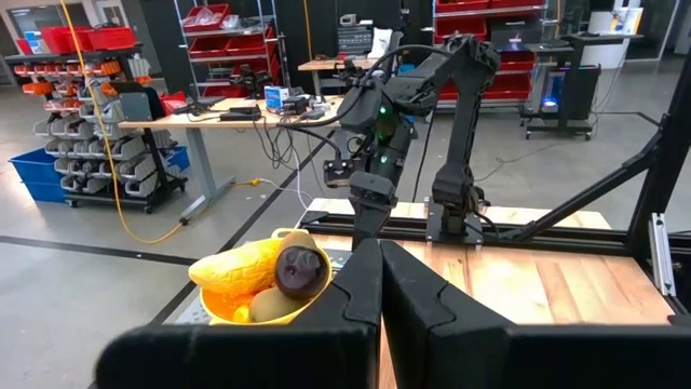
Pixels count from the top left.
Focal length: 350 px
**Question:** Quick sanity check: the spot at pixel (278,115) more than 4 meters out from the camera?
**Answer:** No.

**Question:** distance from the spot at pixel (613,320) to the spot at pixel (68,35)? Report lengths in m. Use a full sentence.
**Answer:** Between the spot at pixel (613,320) and the spot at pixel (68,35), the distance is 3.290 meters.

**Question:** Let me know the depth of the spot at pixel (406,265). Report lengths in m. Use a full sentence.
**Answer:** The spot at pixel (406,265) appears at a camera distance of 0.085 meters.

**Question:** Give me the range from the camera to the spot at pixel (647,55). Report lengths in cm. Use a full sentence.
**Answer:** From where the picture was taken, the spot at pixel (647,55) is about 512.4 centimeters away.

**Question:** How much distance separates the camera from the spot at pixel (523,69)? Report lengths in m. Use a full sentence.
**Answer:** In camera coordinates, the spot at pixel (523,69) has a depth of 3.967 meters.

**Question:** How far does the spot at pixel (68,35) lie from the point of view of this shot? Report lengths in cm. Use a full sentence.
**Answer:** The camera is separated from the spot at pixel (68,35) by 240.4 centimeters.

